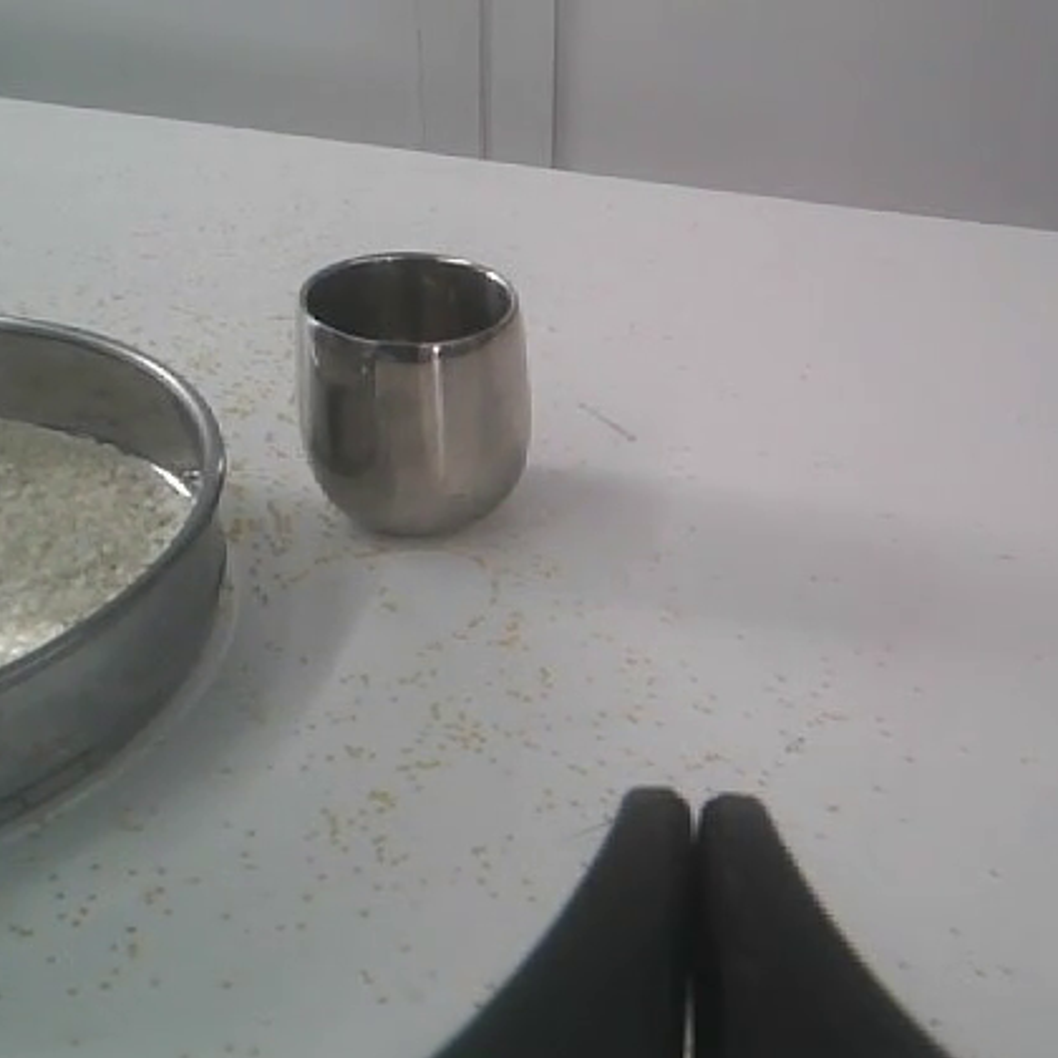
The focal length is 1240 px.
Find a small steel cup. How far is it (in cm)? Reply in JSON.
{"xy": [414, 389], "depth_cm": 36.9}
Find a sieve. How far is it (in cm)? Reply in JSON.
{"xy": [69, 683], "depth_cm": 29.9}
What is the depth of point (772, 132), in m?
1.020
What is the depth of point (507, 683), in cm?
36.0
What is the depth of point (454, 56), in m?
1.024
